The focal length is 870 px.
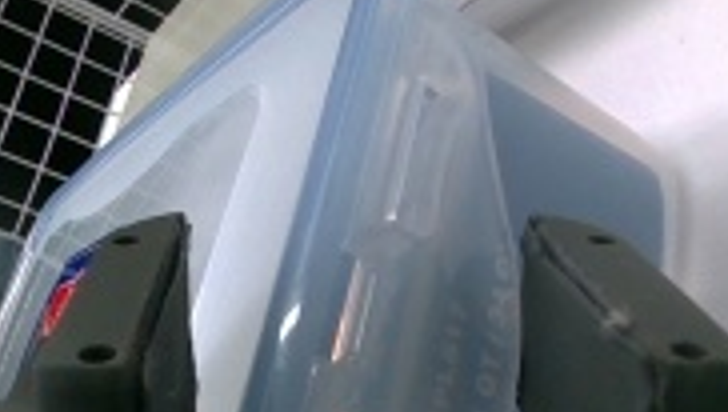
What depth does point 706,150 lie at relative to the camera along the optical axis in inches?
5.78

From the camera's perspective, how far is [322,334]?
0.08 m

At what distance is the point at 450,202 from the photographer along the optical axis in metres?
0.09

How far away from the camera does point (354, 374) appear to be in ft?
0.27

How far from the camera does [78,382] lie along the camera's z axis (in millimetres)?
68

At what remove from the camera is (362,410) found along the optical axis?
0.08 meters

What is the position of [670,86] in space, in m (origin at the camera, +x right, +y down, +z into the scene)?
(0.053, -0.021, 0.159)

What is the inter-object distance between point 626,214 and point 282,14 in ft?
0.19

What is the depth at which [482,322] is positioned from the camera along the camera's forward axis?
94mm

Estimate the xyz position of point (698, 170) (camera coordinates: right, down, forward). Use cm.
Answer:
(5.3, -0.6, 14.5)

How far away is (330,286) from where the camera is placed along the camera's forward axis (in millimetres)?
84

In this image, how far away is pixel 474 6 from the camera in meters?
0.23

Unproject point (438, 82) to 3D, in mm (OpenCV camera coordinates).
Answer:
(8, -13, 97)

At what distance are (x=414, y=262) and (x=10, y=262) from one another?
0.33 metres
